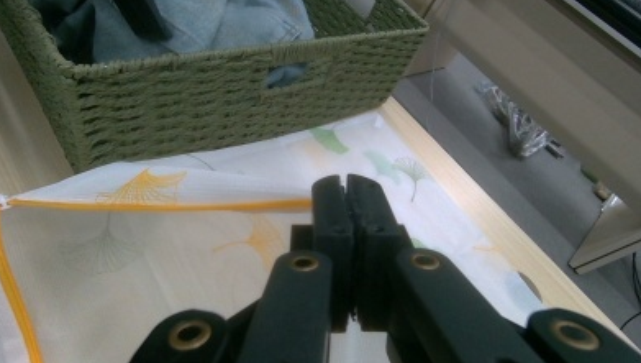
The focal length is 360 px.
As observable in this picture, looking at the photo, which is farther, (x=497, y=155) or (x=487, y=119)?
(x=487, y=119)

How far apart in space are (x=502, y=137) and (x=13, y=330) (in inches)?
79.19

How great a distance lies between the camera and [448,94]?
1.891 m

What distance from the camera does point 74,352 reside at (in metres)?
0.211

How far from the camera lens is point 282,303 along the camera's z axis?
2.38 inches

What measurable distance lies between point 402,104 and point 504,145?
58.3cm

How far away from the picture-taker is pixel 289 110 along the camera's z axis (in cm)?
35.0

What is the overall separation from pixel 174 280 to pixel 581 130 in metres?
1.467

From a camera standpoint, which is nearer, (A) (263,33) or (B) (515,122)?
(A) (263,33)

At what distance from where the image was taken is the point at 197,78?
0.246m

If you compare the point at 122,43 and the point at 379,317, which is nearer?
the point at 379,317

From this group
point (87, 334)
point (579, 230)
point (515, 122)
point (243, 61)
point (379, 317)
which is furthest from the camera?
point (515, 122)

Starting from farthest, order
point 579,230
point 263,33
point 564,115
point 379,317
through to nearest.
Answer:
1. point 579,230
2. point 564,115
3. point 263,33
4. point 379,317

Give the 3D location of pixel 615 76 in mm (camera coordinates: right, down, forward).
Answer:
(937, -334, 1152)

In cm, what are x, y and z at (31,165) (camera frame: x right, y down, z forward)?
(-22.3, -1.3, 26.6)

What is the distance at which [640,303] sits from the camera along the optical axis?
1.407 metres

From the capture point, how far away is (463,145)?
1670 millimetres

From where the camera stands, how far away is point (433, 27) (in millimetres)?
1493

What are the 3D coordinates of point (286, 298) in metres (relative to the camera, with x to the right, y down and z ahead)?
(-0.006, 0.020, 0.062)

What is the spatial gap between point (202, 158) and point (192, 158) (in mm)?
10

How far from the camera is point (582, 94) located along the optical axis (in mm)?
1229

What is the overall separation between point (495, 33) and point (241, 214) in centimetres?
138.6

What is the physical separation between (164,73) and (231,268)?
0.497ft
